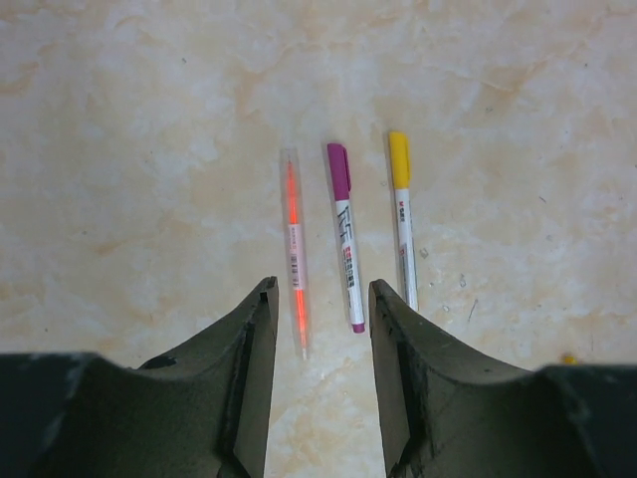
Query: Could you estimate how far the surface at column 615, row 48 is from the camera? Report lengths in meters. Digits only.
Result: 0.304
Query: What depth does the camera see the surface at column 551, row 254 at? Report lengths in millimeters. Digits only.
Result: 308
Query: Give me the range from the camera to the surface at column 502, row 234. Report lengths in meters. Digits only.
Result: 0.304
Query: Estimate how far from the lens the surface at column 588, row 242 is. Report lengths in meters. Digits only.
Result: 0.310
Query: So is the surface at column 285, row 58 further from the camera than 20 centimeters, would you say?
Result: Yes.
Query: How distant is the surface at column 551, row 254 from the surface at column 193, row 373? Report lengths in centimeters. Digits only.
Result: 31.9
